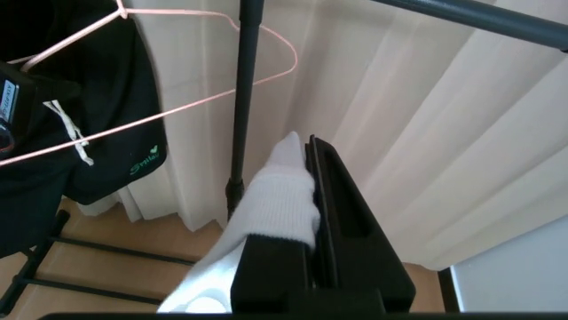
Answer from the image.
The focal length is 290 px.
[INFO] distance from camera to pixel column 372, row 175 (inches): 34
[INFO] measured depth of pixel column 216, row 199 (inches): 44
[INFO] pixel column 216, row 199 to pixel column 528, row 72 dist (inches): 39
[INFO] viewer distance to pixel column 421, row 283 (inches): 51
[INFO] pixel column 100, row 220 distance to camera (inches): 48
[INFO] depth order pixel column 199, row 236 vs pixel column 207, row 28 - farther: pixel column 199, row 236
[INFO] pixel column 528, row 72 depth estimate (inches): 21
